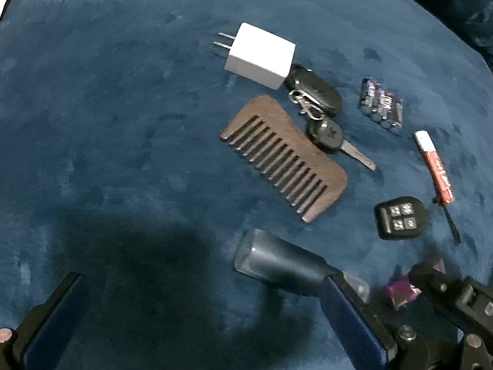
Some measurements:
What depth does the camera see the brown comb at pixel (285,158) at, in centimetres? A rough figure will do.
roughly 18 centimetres
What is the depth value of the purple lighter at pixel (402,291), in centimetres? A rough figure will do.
roughly 16 centimetres
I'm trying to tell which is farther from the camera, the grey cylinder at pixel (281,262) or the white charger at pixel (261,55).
the white charger
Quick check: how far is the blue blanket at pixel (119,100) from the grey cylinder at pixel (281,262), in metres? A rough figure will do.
roughly 0.15 metres
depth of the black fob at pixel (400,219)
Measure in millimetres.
roughly 179 millimetres
